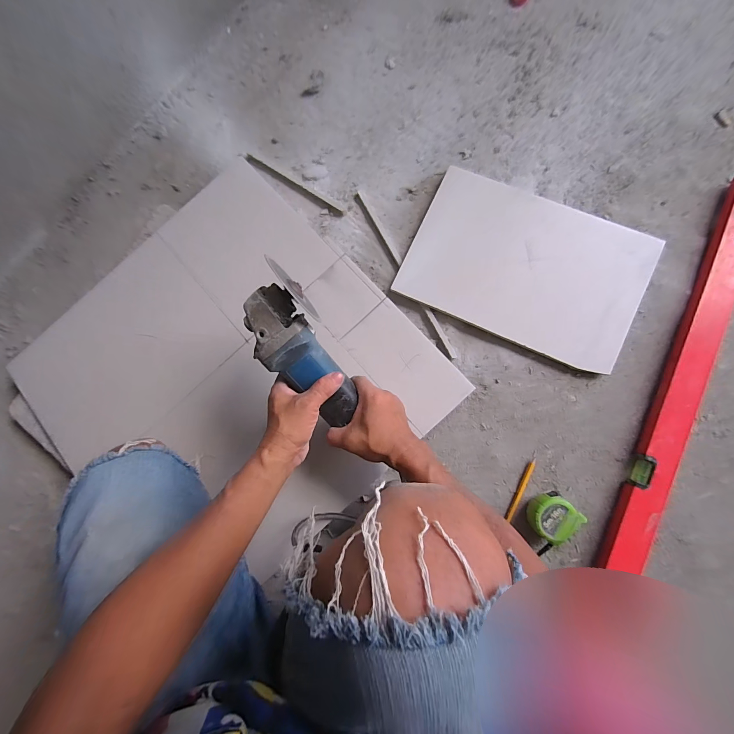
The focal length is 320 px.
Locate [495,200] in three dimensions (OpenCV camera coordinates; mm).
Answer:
(217, -280, 544)

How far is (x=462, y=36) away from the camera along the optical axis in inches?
23.70

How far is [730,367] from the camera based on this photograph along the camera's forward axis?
1.619 feet

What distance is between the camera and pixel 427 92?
0.602 m

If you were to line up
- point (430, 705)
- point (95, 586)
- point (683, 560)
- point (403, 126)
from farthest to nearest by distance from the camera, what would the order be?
point (403, 126) → point (683, 560) → point (95, 586) → point (430, 705)

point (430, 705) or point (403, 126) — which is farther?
point (403, 126)

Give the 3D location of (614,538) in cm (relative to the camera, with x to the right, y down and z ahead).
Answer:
(36.1, 25.0, 47.2)

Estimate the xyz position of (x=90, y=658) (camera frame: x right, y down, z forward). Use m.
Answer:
(-0.202, 0.213, 0.236)

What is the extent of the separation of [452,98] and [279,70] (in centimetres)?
34.7

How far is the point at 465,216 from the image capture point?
56.4cm

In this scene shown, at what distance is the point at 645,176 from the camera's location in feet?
1.773

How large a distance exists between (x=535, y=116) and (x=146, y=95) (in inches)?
29.23

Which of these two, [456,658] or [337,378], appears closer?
[456,658]

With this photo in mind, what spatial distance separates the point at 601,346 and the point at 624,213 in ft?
0.755

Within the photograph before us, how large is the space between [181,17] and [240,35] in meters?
0.108

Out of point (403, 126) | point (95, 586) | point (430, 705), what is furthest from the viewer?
point (403, 126)

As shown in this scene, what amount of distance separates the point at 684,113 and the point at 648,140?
0.240 ft

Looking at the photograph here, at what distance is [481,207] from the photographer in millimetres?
554

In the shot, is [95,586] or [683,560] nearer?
[95,586]

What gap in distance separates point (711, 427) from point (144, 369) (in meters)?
0.907

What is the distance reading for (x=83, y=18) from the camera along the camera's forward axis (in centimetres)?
50.9

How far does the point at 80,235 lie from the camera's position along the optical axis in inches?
25.86

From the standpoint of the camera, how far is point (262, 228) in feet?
1.963
